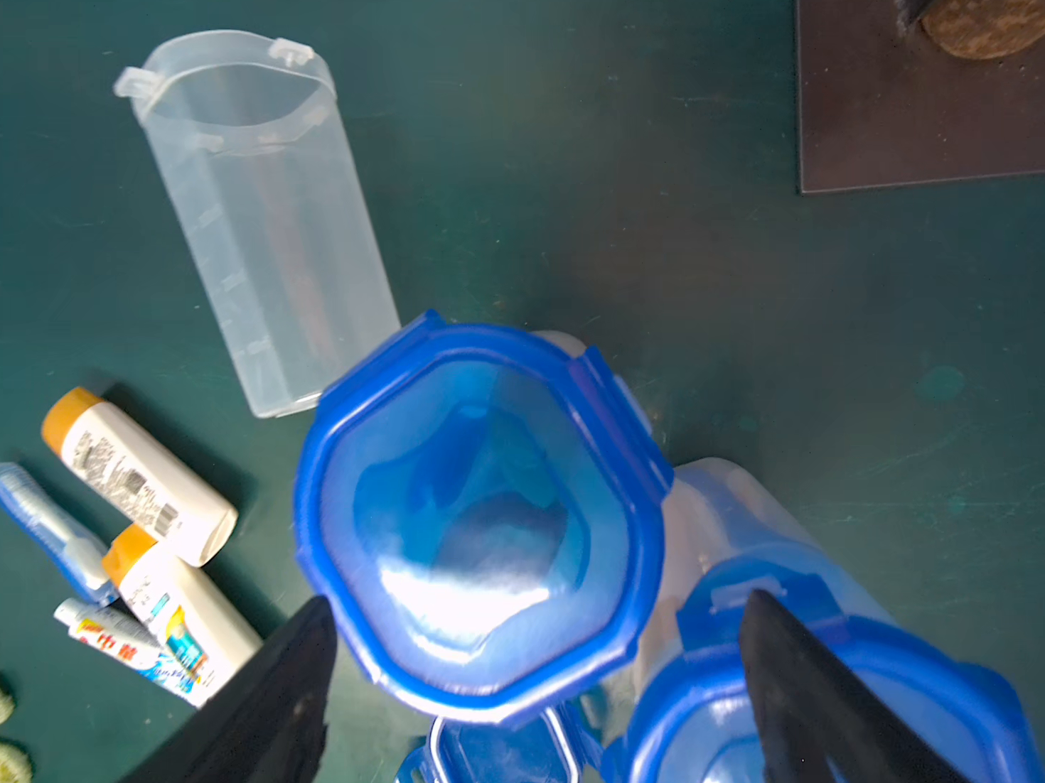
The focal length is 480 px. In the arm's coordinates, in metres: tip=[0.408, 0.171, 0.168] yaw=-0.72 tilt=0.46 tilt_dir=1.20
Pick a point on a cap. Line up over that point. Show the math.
Cap: pixel (78, 398)
Going straight down, the gripper lands at: (580, 449)
Offset right in the picture: about -0.284 m
Offset up in the picture: about 0.018 m
Picture right, in the arm's axes = (cos(yaw), sin(yaw)) = (cos(-0.72), sin(-0.72)) = (0.752, -0.659)
Picture up, in the arm's axes = (-sin(yaw), cos(yaw)) = (0.659, 0.752)
Move = offset right * picture right + offset up * picture up = -0.284 * (0.752, -0.659) + 0.018 * (0.659, 0.752) = (-0.202, 0.201) m
Goal = tip + move = (0.408, 0.171) + (-0.202, 0.201) = (0.206, 0.372) m
Distance to move = sqrt((-0.202)^2 + 0.201^2) = 0.285 m
Lined up to begin with (within 0.02 m)? 0.285 >= 0.02, so no
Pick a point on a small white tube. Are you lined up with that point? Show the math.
Small white tube: pixel (106, 449)
Going straight down, the gripper lands at: (580, 449)
Offset right in the picture: about -0.261 m
Offset up in the picture: about -0.007 m
Picture right, in the arm's axes = (cos(yaw), sin(yaw)) = (cos(-0.72), sin(-0.72)) = (0.752, -0.659)
Picture up, in the arm's axes = (-sin(yaw), cos(yaw)) = (0.659, 0.752)
Move = offset right * picture right + offset up * picture up = -0.261 * (0.752, -0.659) + (-0.007) * (0.659, 0.752) = (-0.201, 0.167) m
Goal = tip + move = (0.408, 0.171) + (-0.201, 0.167) = (0.207, 0.338) m
Distance to move = sqrt((-0.201)^2 + 0.167^2) = 0.261 m
Lined up (within 0.02 m)? 0.261 >= 0.02, so no
